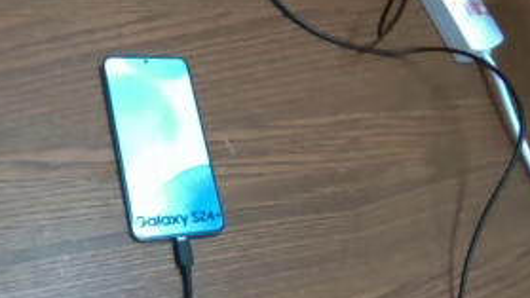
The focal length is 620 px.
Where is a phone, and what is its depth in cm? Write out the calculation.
Location: (171, 196)
Endpoints: (116, 153), (204, 137)
Size in pixels = √((204 − 116)² + (153 − 137)²) = 89 px
Actual size ≈ 7.5 cm
Depth = focal length × actual size ÷ size in pixels = 620 × 7.5 ÷ 89 = 52.2 cm
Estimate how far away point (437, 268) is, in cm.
54.7
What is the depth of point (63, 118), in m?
0.478
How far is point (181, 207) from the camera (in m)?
0.475
